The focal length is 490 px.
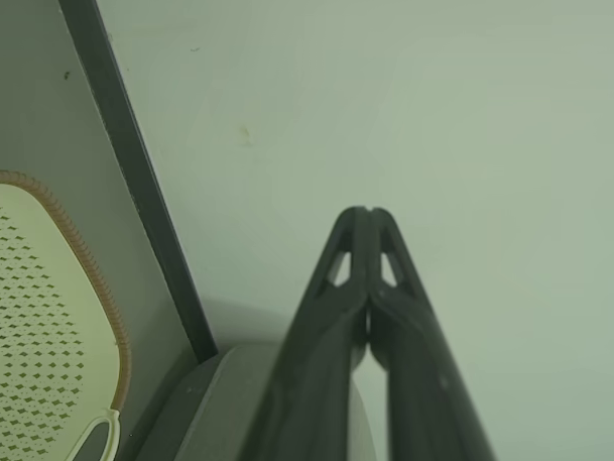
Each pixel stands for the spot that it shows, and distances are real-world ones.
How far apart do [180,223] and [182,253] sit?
0.057 m

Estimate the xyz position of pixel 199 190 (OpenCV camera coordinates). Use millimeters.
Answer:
(-158, -60, 748)

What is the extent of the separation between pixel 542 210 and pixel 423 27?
299 millimetres

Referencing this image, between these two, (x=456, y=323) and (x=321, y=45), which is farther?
(x=456, y=323)

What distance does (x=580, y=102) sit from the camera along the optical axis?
1.884 ft

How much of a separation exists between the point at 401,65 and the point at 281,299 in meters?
0.417

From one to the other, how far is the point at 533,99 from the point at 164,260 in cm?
60.8

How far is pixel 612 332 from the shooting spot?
727 millimetres

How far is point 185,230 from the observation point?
79.0 cm

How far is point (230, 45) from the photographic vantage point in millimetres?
632

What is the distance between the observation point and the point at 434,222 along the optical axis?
70.0 centimetres

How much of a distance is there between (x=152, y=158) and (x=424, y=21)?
0.426m

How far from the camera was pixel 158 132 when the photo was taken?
712 mm

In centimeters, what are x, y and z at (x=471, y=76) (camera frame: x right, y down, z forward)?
(20.6, -19.3, 59.0)

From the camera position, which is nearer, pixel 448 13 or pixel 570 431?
pixel 448 13

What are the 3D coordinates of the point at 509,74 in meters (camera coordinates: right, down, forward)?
(0.251, -0.194, 0.578)

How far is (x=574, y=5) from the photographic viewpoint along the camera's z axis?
52.4cm

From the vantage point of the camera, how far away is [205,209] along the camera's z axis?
0.762m

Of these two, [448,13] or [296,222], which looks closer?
[448,13]

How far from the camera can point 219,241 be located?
78.8 cm

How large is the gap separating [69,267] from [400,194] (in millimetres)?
420
